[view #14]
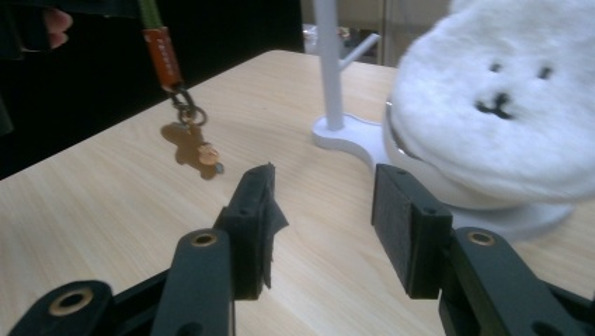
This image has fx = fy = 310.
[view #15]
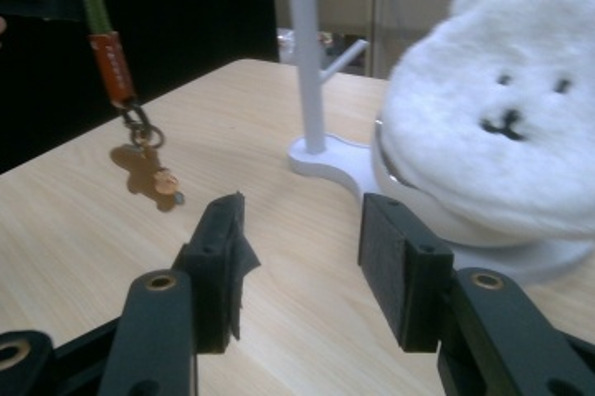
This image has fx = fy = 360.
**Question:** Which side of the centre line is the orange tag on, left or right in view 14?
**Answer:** left

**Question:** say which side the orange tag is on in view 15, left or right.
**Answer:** left

